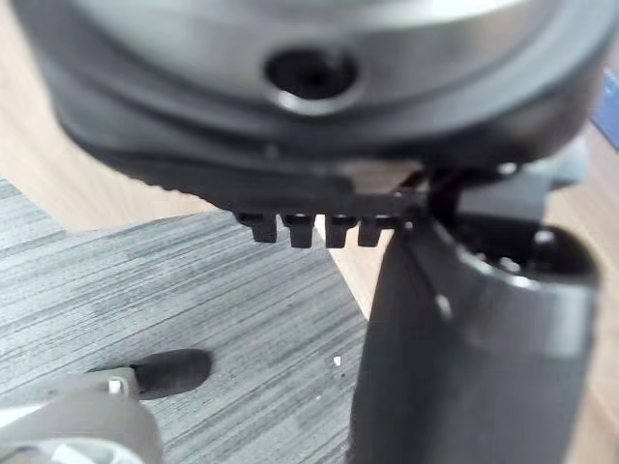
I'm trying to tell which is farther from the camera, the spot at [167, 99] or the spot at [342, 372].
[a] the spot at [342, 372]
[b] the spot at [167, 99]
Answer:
[a] the spot at [342, 372]
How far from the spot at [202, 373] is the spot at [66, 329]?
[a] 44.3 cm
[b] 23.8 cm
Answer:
[b] 23.8 cm
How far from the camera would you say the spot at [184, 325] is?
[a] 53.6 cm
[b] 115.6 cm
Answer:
[a] 53.6 cm
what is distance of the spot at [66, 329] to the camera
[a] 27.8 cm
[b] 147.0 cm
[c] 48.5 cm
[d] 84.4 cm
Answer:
[c] 48.5 cm
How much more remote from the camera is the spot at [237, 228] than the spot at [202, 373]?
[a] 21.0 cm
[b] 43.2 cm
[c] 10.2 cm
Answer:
[c] 10.2 cm
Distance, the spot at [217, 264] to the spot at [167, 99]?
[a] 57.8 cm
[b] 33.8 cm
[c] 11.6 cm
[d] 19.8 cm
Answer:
[a] 57.8 cm
